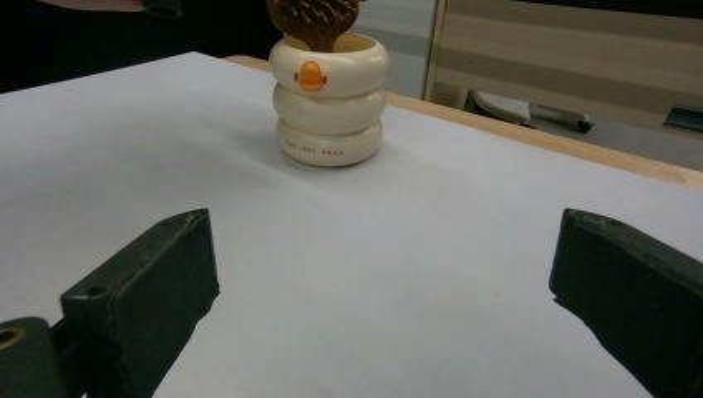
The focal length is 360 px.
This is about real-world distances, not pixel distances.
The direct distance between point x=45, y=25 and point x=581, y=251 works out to 1031 mm.
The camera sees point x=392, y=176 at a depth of 321 mm.
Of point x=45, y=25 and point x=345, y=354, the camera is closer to point x=345, y=354.
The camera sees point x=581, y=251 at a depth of 81 mm.
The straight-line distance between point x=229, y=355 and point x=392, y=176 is 198 mm.
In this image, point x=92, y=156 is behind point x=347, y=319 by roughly 132 mm.
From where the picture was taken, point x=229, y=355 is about 180 mm away.
